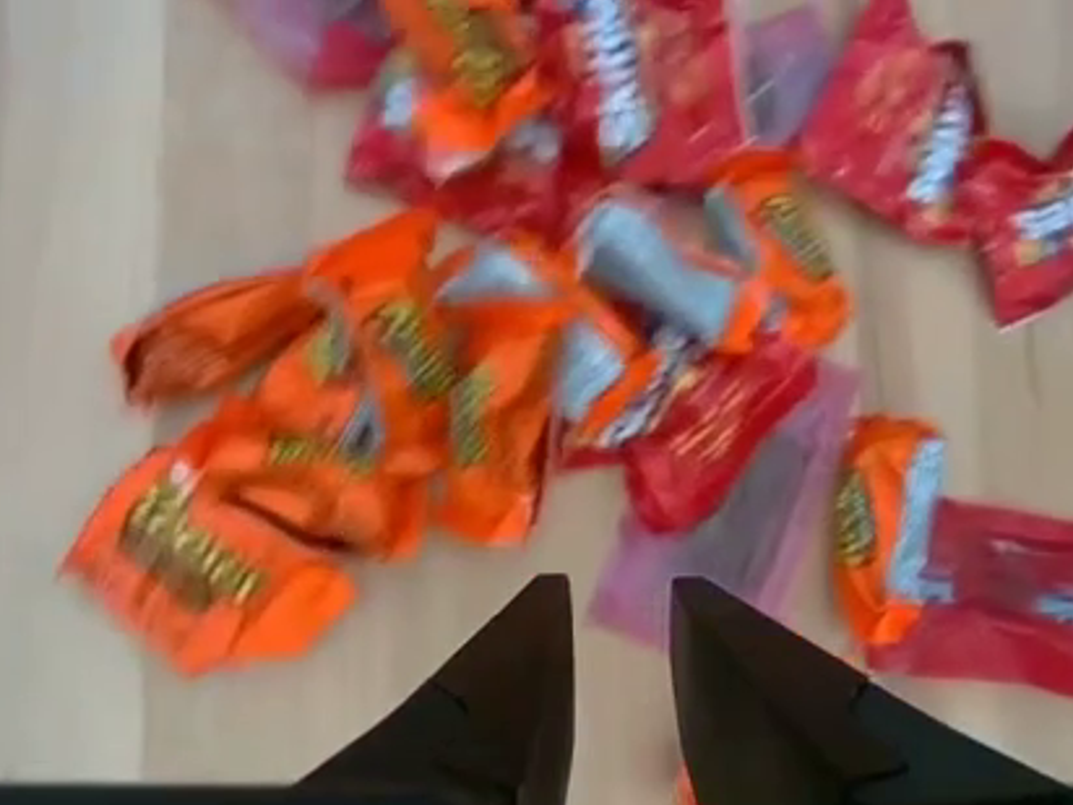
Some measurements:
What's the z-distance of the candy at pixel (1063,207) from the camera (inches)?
Close to 12 inches.
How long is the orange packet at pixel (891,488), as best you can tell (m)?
I make the orange packet at pixel (891,488) about 0.07 meters.
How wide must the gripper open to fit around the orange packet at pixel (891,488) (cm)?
Looks like 3 centimeters.
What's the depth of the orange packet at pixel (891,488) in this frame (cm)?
Roughly 27 centimeters.
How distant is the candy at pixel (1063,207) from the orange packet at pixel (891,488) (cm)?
approx 13 centimeters
